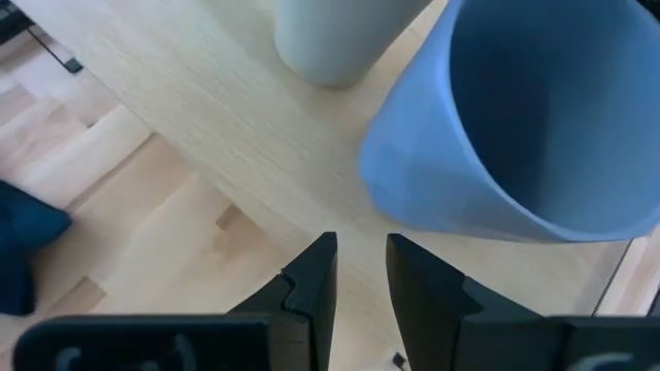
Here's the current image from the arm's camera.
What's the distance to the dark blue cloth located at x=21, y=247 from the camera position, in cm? 24.0 centimetres
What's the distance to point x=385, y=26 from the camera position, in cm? 12.6 centimetres
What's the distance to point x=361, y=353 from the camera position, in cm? 30.8 centimetres
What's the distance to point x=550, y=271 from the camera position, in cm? 19.8 centimetres
